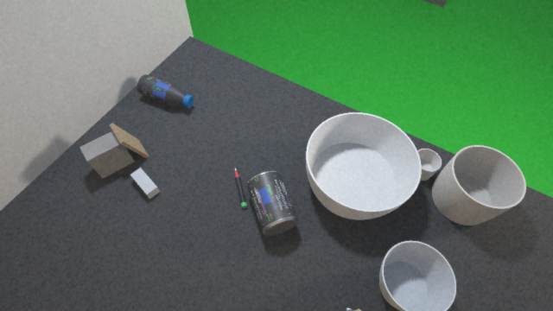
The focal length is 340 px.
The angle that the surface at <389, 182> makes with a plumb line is 90°.
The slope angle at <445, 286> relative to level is 79°.
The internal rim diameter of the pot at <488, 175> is 13 cm.
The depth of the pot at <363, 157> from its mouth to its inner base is 9 cm.
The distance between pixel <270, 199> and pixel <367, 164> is 26 cm.
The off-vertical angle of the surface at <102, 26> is 0°.
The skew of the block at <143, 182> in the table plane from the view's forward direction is 46°.
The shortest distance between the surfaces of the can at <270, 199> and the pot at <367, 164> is 5 cm.
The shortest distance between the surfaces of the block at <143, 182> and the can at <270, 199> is 19 cm.
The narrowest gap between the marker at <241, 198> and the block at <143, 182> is 16 cm.
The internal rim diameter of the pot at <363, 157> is 22 cm.
